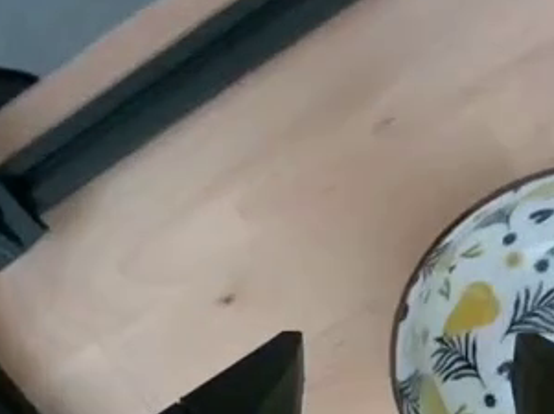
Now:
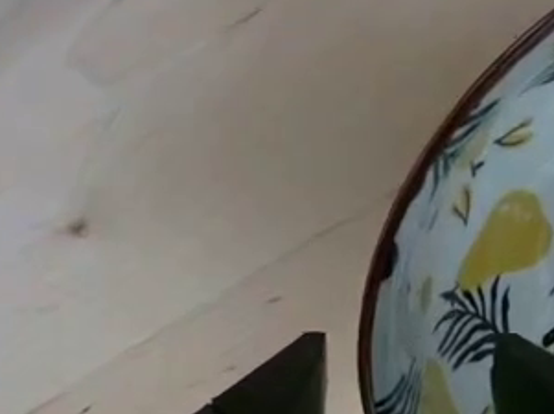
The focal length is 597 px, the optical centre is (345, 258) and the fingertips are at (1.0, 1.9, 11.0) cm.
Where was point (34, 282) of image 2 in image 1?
[198, 330]
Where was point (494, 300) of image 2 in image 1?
[467, 344]
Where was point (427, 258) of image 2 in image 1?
[425, 318]
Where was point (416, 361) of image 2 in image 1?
[419, 371]
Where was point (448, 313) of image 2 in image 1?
[438, 349]
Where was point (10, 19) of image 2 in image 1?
[206, 191]
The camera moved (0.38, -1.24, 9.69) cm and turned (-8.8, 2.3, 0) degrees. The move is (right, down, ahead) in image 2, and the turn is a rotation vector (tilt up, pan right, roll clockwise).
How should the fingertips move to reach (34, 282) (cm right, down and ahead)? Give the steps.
In image 1: (198, 330)
Lens distortion: small
Corrected for the turn = (198, 330) rotated by (8.8, -2.3, 0) degrees = (173, 238)
Parallax in x = 173 - 34 = 139 px
Pixels from centre = 173 - 345 = -172 px
Depth = (focal length * move right - pixels from centre * move ahead) / parallax = (597 * 0.38 - (-172) * 9.69) / 139 = (226.86 - (-1666.68)) / 139 = 1893.54 / 139 = 13.6 cm
Right of the camera = (x - centre x) * depth / focal length = (34 - 345) * 13.6 / 597 = -7.1 cm
Down from the camera = (y - centre y) * depth / focal length = (282 - 258) * 13.6 / 597 = 0.5 cm
From the fingertips = (right, down, depth) - fingertips = (-7.1, 0.5, 13.6) - (1.0, 1.9, 11.0) = (-8.1, -1.4, 2.6) cm
Is that point where the fingertips would close? no
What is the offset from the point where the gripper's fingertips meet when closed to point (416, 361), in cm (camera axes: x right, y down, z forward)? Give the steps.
In image 1: (419, 371)
Lens distortion: small
Corrected for the turn = (419, 371) rotated by (8.8, -2.3, 0) degrees = (394, 278)
Parallax in y = 278 - 361 = -83 px
Pixels from centre = 278 - 258 = 20 px
Depth = (focal length * move down - pixels from centre * move ahead) / parallax = (597 * (-1.24) - 20 * 9.69) / (-83) = (-740.28 - 193.8) / (-83) = -934.08 / (-83) = 11.3 cm
Right of the camera = (x - centre x) * depth / focal length = (416 - 345) * 11.3 / 597 = 1.3 cm
Down from the camera = (y - centre y) * depth / focal length = (361 - 258) * 11.3 / 597 = 1.9 cm
From the fingertips = (right, down, depth) - fingertips = (1.3, 1.9, 11.3) - (1.0, 1.9, 11.0) = (0.3, 0.0, 0.3) cm
Is that point where the fingertips would close? yes
